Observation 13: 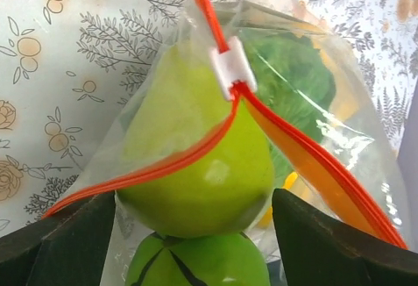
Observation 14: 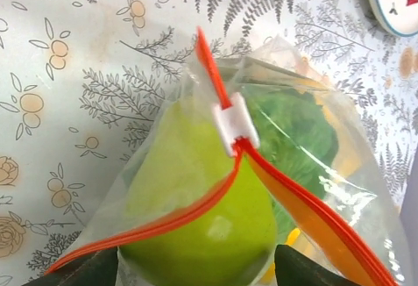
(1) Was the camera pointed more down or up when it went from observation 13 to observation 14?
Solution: up
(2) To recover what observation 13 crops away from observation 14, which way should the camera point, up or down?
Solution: up
